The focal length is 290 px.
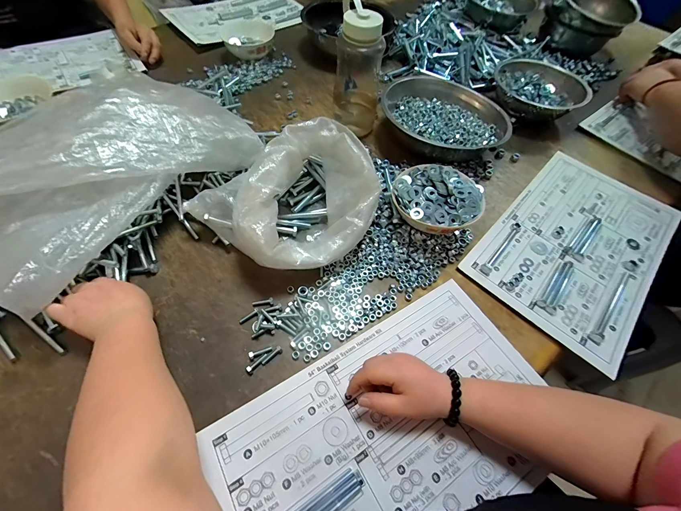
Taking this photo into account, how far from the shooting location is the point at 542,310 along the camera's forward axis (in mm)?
429

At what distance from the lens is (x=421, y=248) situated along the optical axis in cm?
46.3

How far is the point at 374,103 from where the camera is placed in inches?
24.00

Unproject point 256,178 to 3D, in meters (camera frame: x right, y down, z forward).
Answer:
(-0.114, -0.105, 0.395)

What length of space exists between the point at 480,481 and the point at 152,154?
0.577m

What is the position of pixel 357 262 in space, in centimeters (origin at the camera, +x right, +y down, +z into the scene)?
(2.8, 1.0, 45.6)

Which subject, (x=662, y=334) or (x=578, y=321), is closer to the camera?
(x=578, y=321)

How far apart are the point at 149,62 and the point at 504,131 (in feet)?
2.770

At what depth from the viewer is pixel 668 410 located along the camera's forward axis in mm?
1162

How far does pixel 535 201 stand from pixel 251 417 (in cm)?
59.8

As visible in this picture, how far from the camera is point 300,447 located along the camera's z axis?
1.065ft

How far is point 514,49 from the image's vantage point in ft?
2.829

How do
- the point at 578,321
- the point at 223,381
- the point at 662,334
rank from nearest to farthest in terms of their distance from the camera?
1. the point at 223,381
2. the point at 578,321
3. the point at 662,334

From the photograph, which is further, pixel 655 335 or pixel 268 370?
pixel 655 335

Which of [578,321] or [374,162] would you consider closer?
[578,321]

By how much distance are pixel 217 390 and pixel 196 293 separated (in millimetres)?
140

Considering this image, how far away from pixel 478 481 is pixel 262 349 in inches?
11.41

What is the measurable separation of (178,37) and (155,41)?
0.383ft

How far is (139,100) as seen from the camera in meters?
0.415

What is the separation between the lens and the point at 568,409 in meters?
0.282

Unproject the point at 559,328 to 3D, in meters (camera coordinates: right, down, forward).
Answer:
(0.316, 0.105, 0.418)

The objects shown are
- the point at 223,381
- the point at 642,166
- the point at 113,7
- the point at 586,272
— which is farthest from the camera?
the point at 113,7

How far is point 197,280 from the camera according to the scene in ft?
1.413
